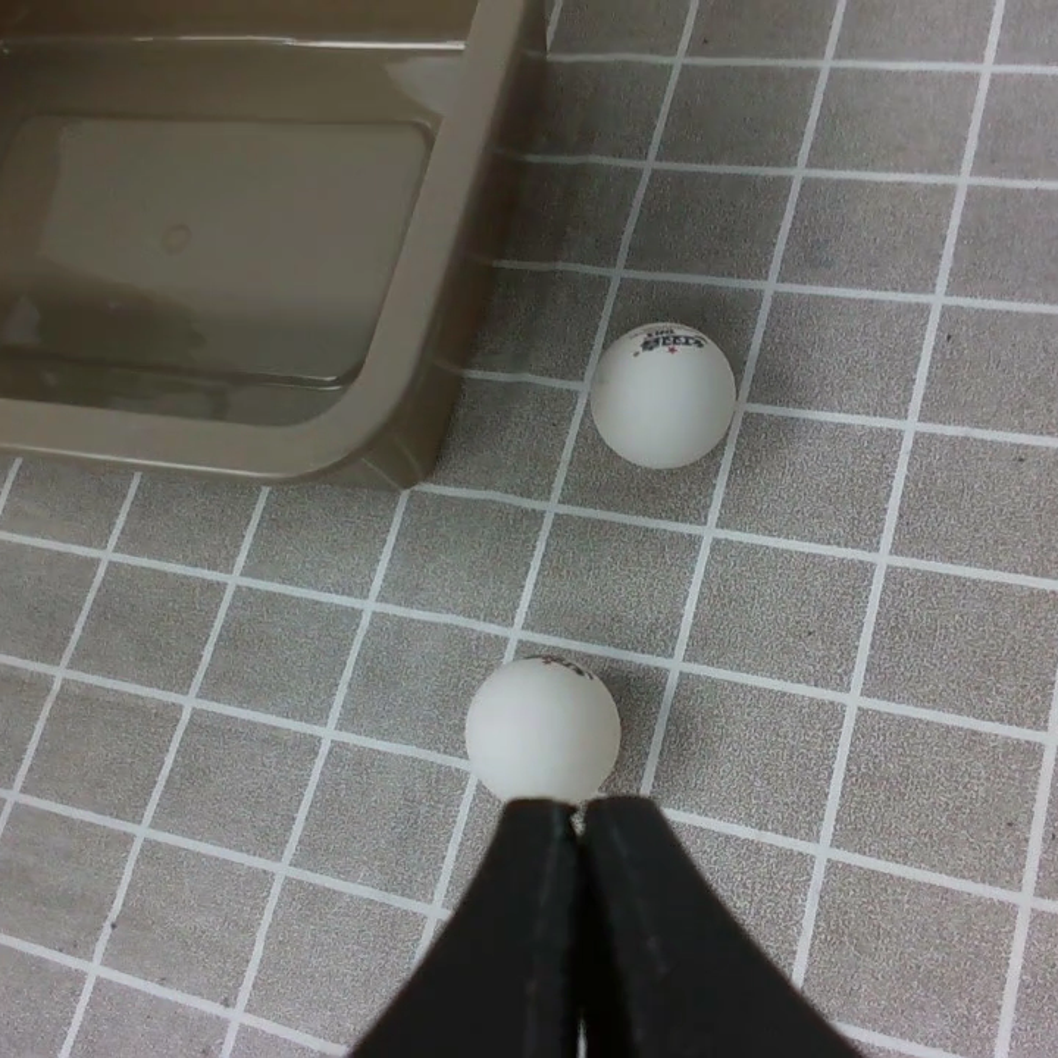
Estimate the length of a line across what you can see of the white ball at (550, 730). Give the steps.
Physical size ≈ 3.9 cm
Edge pixels: (466, 730), (619, 730)
Apparent size = 619 - 466 = 153 px
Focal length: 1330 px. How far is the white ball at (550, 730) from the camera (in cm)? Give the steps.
Distance = focal length × physical size / apparent size = 1330 × 3.9 / 153 = 33.9 cm
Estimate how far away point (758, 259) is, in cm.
40.6
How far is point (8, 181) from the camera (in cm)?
52.1
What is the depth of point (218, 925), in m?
0.38
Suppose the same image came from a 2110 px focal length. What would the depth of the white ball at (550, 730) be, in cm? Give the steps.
Distance = focal length × physical size / apparent size = 2110 × 3.9 / 153 = 53.8 cm
